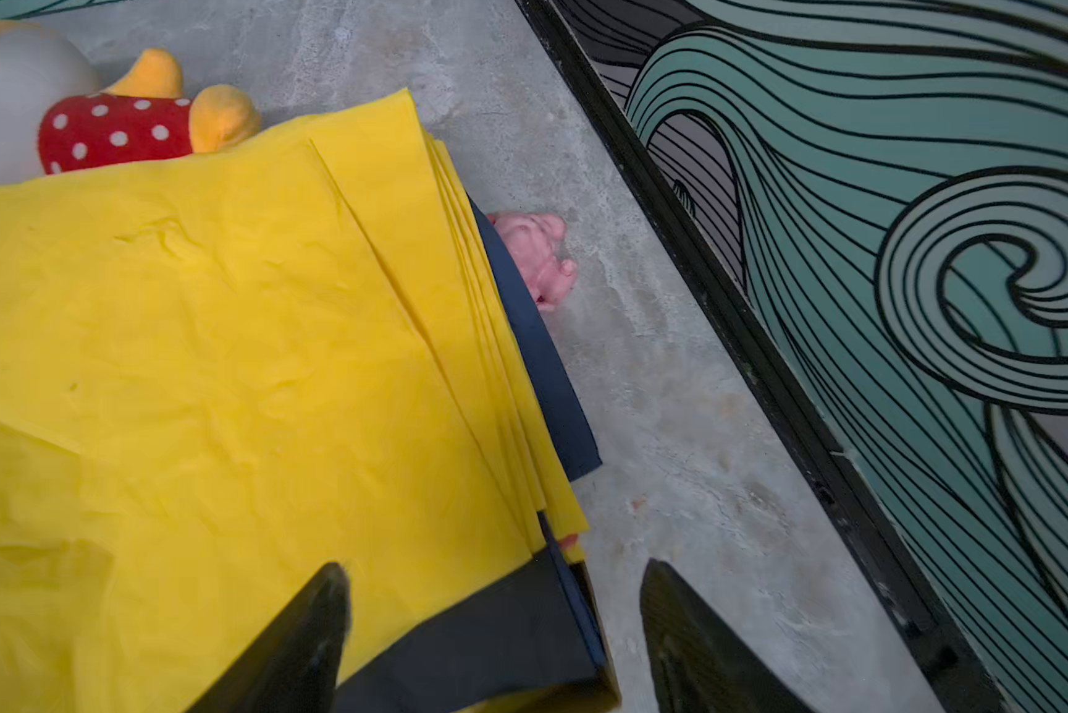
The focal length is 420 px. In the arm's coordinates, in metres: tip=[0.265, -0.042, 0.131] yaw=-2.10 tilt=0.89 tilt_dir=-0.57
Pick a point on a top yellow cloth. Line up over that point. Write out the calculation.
Top yellow cloth: pixel (213, 391)
Spot straight below the gripper: (477, 571)
Error right in the image ≈ -0.116 m
Error up in the image ≈ 0.065 m
Image right, in the arm's axes = (cos(yaw), sin(yaw)) = (cos(-2.10), sin(-2.10)) = (-0.505, -0.863)
Image up, in the arm's axes = (-sin(yaw), cos(yaw)) = (0.863, -0.505)
Move = error right × image right + error up × image up = -0.116 × (-0.505, -0.863) + 0.065 × (0.863, -0.505) = (0.115, 0.067) m
New position = tip + move = (0.265, -0.042) + (0.115, 0.067) = (0.380, 0.025) m
Distance to move = √(0.115² + 0.067²) = 0.133 m
Already lined up (within 0.02 m)? 0.133 ≥ 0.02, so no
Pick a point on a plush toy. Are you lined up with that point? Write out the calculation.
Plush toy: pixel (530, 232)
Spot straight below the gripper: (477, 571)
Error right in the image ≈ 0.029 m
Error up in the image ≈ 0.160 m
Image right, in the arm's axes = (cos(yaw), sin(yaw)) = (cos(-2.10), sin(-2.10)) = (-0.505, -0.863)
Image up, in the arm's axes = (-sin(yaw), cos(yaw)) = (0.863, -0.505)
Move = error right × image right + error up × image up = 0.029 × (-0.505, -0.863) + 0.160 × (0.863, -0.505) = (0.123, -0.106) m
New position = tip + move = (0.265, -0.042) + (0.123, -0.106) = (0.388, -0.148) m
Distance to move = √(0.123² + (-0.106)²) = 0.162 m
Lined up (within 0.02 m)? 0.162 ≥ 0.02, so no
